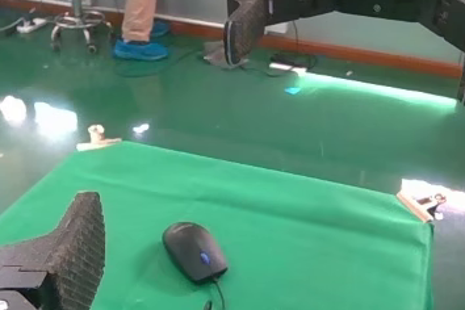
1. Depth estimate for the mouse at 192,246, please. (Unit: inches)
28.4 in
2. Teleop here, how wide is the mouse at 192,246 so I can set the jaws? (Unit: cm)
5.6 cm
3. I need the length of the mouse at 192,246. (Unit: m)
0.089 m
